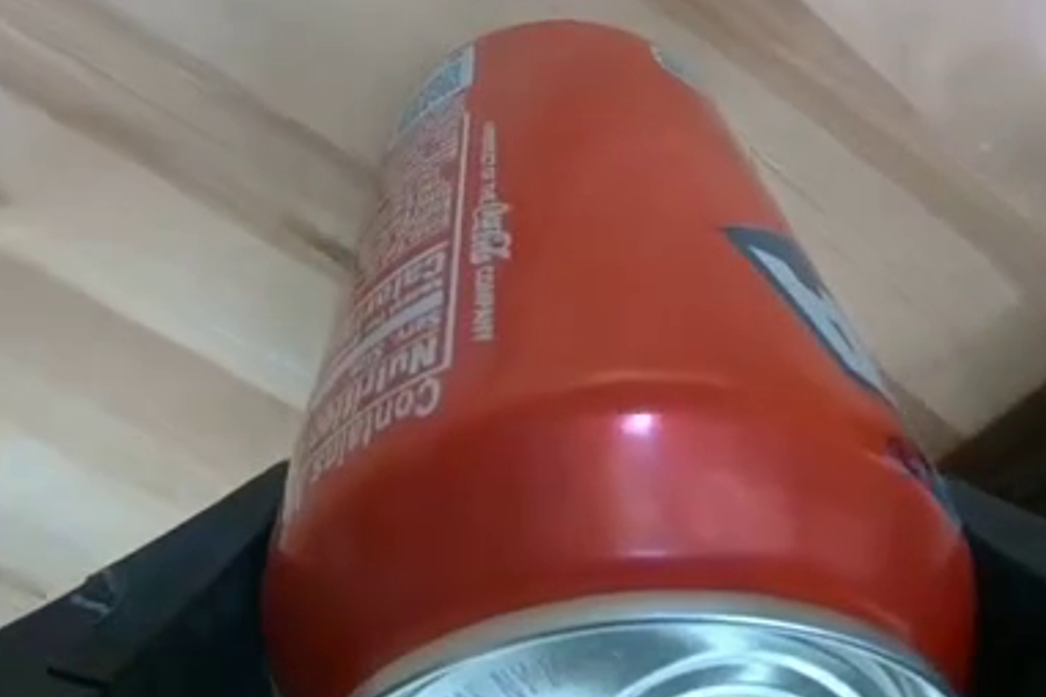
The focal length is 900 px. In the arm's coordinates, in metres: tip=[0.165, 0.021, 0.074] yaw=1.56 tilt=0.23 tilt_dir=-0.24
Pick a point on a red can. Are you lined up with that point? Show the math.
Red can: at (619, 574)
Spot straight below the gripper: (613, 511)
Error right in the picture ≈ -0.002 m
Error up in the picture ≈ 0.027 m (measured parallel to the ground, though from here the point appears below the landing spot)
Picture right, in the arm's axes = (cos(yaw), sin(yaw)) = (cos(1.56), sin(1.56)) = (0.011, 1.000)
Picture up, in the arm's axes = (-sin(yaw), cos(yaw)) = (-1.000, 0.011)
Move = error right · picture right + error up · picture up = -0.002 · (0.011, 1.000) + 0.027 · (-1.000, 0.011) = (-0.027, -0.002) m
New position = tip + move = (0.165, 0.021) + (-0.027, -0.002) = (0.138, 0.019) m
Length of the move = √((-0.027)² + (-0.002)²) = 0.027 m
Lined up (within 0.02 m)? 0.027 ≥ 0.02, so no
